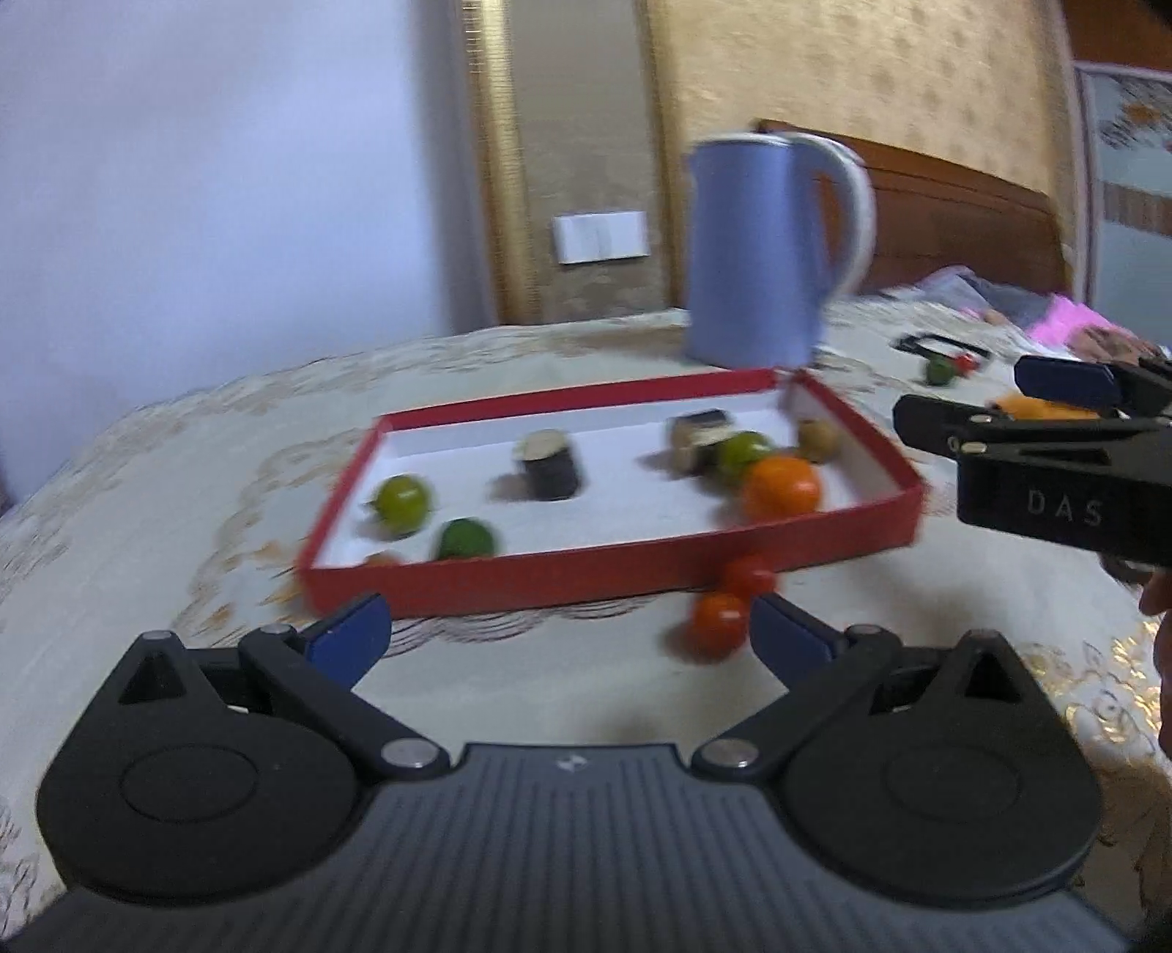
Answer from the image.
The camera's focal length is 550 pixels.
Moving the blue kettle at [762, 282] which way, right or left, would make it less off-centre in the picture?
left

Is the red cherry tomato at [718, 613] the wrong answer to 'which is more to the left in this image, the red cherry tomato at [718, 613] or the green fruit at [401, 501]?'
yes

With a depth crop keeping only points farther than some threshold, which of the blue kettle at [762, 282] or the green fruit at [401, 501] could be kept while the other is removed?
the blue kettle

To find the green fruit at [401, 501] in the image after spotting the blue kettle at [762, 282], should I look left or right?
left

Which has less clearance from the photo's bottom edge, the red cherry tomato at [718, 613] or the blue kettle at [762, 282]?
the red cherry tomato

